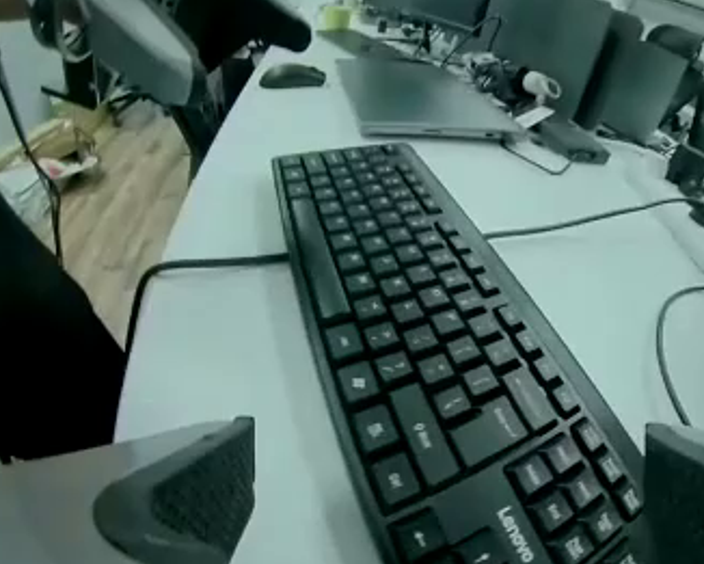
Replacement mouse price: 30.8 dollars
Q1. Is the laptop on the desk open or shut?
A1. The laptop is shut and lying flat on the desk.

Q2. How far does the keyboard @ column 430, row 394 lie from the point of view of this shot?
A2. 155 mm

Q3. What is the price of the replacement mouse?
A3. 30.8 dollars

Q4. what's the real distance point column 478, row 3 to the keyboard @ column 430, row 394
A4. 782 mm

Q5. How distant is point column 584, row 24 from point column 389, row 167?
A5. 520 mm

Q6. What distance is there between point column 448, row 160 and point column 698, row 243?
A6. 334 mm

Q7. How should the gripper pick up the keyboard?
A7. Grip it gently by its edges, avoid pressing the keys, and watch that its cable doesn't snag.

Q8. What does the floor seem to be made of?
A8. Wood or wood-look planks

